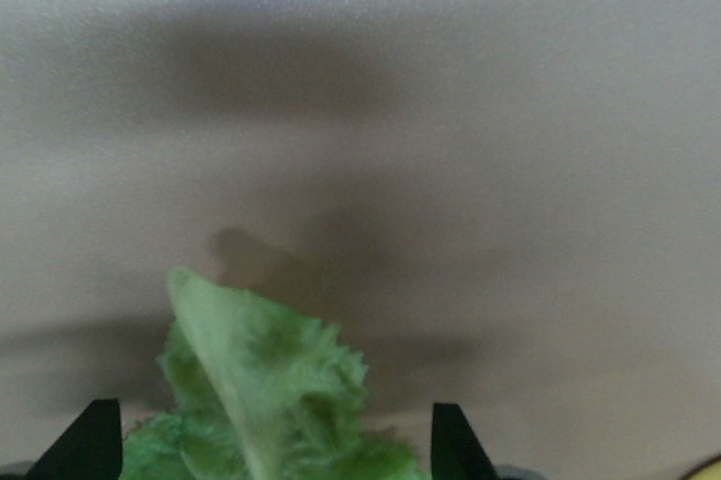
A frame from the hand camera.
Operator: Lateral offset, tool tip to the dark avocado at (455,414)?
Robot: I can't answer that: there isn't a dark avocado in the photo.
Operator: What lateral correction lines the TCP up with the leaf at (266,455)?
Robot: Left 0.3 centimeters
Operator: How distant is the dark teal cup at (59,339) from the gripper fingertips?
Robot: There isn't a dark teal cup in this view.
